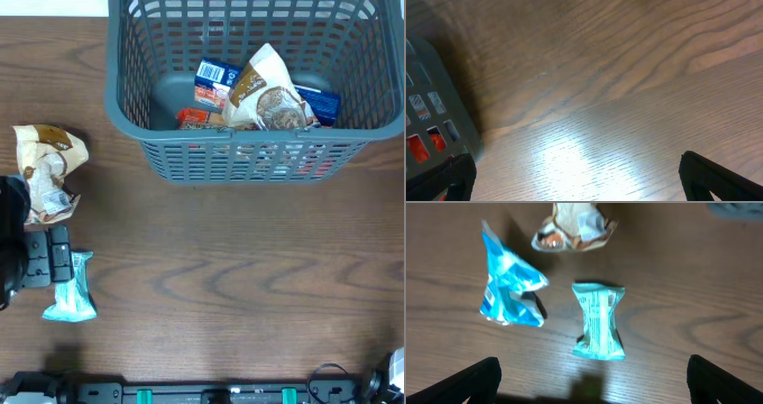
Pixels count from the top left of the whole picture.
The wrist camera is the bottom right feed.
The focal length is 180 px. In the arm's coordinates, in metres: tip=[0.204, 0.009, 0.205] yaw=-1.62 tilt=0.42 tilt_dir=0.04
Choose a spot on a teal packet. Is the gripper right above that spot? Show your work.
Teal packet: at (598, 320)
Going straight down, the gripper lands at: (589, 321)
Offset right in the image ≈ 0.014 m
Offset up in the image ≈ 0.001 m
Image right, in the arm's axes = (cos(yaw), sin(yaw)) = (cos(-1.62), sin(-1.62)) = (-0.049, -0.999)
Image up, in the arm's axes = (-sin(yaw), cos(yaw)) = (0.999, -0.049)
Move = offset right × image right + offset up × image up = 0.014 × (-0.049, -0.999) + 0.001 × (0.999, -0.049) = (0.000, -0.014) m
Target = tip + move = (0.204, 0.009) + (0.000, -0.014) = (0.204, -0.005) m
Distance to move = √(0.000² + (-0.014)²) = 0.014 m
Lined up (within 0.02 m)? 0.014 < 0.02, so yes
